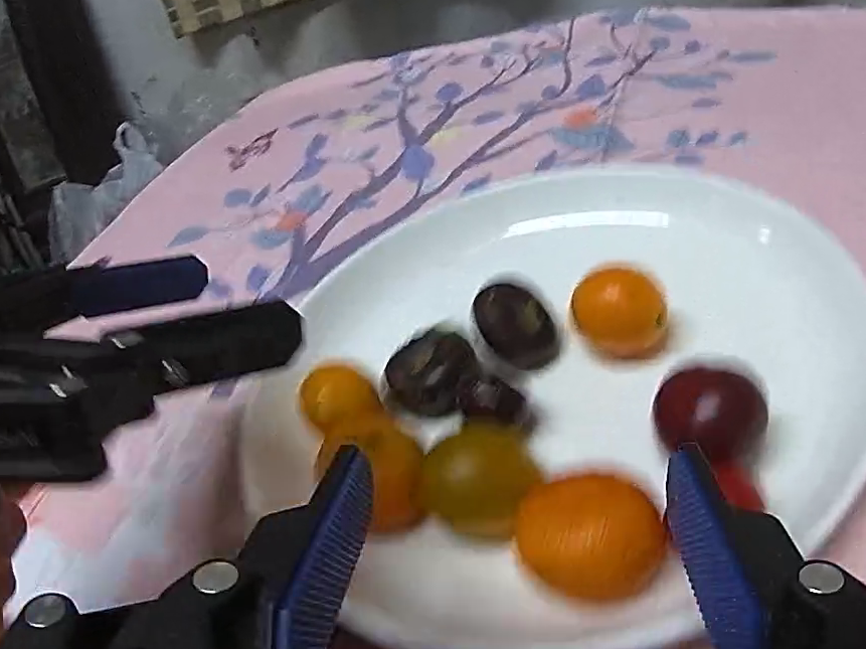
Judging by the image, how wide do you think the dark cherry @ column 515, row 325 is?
About 3.0 cm, judging by the image.
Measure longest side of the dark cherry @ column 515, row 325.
Approximately 4.2 cm.
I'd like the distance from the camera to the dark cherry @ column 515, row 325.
26.0 cm or so.
